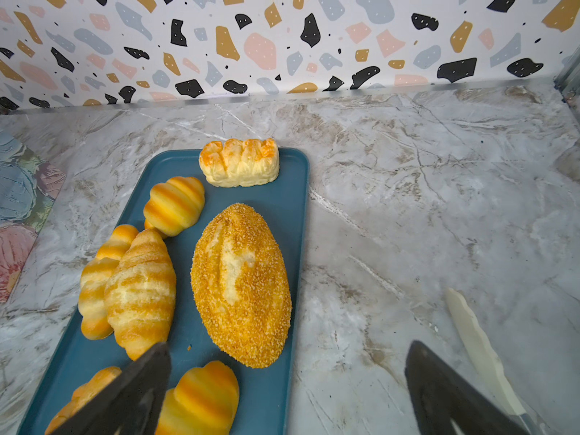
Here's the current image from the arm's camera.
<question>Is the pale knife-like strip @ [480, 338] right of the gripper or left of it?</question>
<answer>right</answer>
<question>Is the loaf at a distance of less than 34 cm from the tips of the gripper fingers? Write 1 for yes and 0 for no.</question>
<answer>1</answer>
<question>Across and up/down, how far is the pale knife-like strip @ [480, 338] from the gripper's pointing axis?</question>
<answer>right: 15.8 cm / down: 8.6 cm</answer>
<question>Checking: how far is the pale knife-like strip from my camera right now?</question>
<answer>approx. 20.1 cm</answer>
